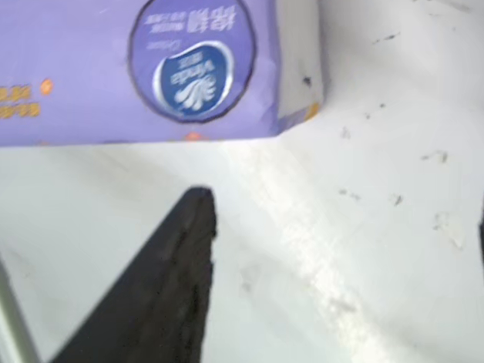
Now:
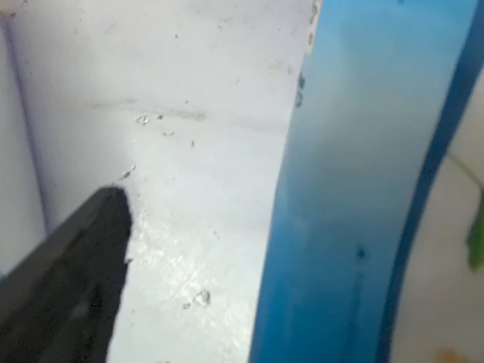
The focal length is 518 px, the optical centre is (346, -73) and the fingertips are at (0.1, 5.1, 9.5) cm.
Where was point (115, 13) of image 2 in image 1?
out of view
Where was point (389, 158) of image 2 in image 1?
out of view
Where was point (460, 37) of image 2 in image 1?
out of view
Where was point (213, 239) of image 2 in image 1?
[458, 112]
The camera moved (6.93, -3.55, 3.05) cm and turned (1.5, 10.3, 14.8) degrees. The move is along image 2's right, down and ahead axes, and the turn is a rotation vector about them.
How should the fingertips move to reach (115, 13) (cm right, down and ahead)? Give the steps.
Same point in image 1: out of view, so can't triangulate
Estimated depth ≈ 19.5 cm
Right of the camera ≈ -8.7 cm
Down from the camera ≈ 3.0 cm
From the fingertips = (right, down, depth) − fingertips = (-8.7, 3.0, 19.5) − (0.1, 5.1, 9.5) = (-8.8, -2.1, 10.0) cm
Is that point where the fingertips would close? no
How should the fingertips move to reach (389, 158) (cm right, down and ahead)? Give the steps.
Same point in image 1: out of view, so can't triangulate
Estimated depth ≈ 9.0 cm
Right of the camera ≈ 0.8 cm
Down from the camera ≈ 3.7 cm
From the fingertips = (right, down, depth) − fingertips = (0.8, 3.7, 9.0) − (0.1, 5.1, 9.5) = (0.7, -1.4, -0.5) cm
Is that point where the fingertips would close? maybe
